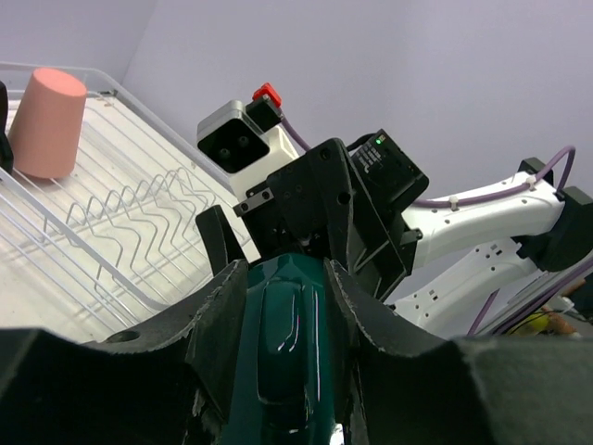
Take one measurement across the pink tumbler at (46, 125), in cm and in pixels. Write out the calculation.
Actual size ≈ 14.8 cm
Edge pixels: (36, 177), (57, 69)
Size in pixels = √((57 − 36)² + (177 − 69)²) = 110 px
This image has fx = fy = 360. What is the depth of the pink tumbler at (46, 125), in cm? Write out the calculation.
Depth = focal length × actual size ÷ size in pixels = 360 × 14.8 ÷ 110 = 48.4 cm
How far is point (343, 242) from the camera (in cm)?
20.4
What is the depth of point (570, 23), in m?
0.611
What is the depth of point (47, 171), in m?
0.497
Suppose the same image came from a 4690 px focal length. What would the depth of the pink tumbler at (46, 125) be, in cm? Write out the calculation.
Depth = focal length × actual size ÷ size in pixels = 4690 × 14.8 ÷ 110 = 631.0 cm
